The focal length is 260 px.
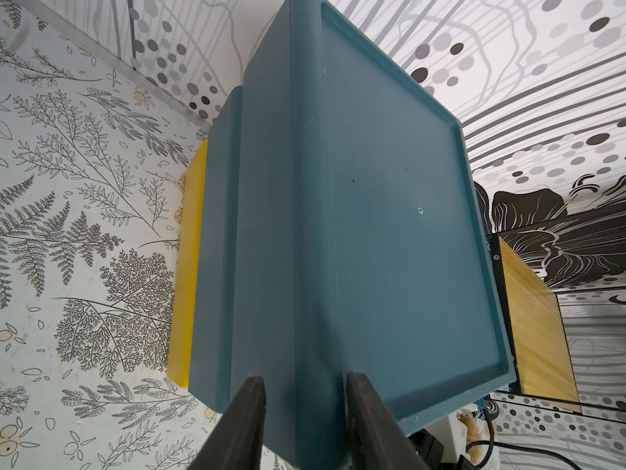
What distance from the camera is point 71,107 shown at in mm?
241

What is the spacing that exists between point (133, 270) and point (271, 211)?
200 mm

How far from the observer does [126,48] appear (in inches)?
10.86

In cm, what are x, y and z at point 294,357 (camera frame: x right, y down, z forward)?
(-0.7, 4.0, 9.2)

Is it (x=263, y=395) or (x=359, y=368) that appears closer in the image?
(x=263, y=395)

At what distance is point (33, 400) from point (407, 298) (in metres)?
0.278

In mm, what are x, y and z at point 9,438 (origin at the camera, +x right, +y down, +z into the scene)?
(-216, 136, 175)

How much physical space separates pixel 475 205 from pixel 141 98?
357mm

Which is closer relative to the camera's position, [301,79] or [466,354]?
[301,79]

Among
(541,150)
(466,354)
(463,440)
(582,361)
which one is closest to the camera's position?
(466,354)

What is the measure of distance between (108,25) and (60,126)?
4.48 inches

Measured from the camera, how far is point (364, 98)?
0.539 feet

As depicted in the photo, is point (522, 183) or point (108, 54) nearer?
point (108, 54)

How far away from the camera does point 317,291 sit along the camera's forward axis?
0.312ft

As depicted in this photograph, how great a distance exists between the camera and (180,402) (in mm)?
247

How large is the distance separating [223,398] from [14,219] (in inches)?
8.73

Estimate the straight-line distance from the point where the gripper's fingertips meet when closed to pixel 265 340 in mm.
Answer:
24

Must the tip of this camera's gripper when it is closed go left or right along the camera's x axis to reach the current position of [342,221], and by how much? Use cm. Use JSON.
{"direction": "right", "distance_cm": 1.9}

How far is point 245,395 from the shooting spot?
81mm

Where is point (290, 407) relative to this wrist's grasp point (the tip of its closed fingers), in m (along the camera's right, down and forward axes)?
(-0.003, 0.004, -0.007)

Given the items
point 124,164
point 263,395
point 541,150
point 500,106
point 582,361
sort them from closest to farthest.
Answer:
point 263,395
point 124,164
point 500,106
point 541,150
point 582,361

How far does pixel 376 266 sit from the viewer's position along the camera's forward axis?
13.5 centimetres

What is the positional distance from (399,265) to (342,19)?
0.142m

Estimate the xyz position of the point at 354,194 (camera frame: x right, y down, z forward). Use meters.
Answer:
(0.021, -0.020, 0.137)

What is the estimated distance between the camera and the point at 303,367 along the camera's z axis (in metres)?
0.088

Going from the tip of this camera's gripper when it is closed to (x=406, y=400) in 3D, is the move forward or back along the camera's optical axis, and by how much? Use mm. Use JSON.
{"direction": "forward", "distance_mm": 32}

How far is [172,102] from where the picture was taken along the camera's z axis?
311 mm
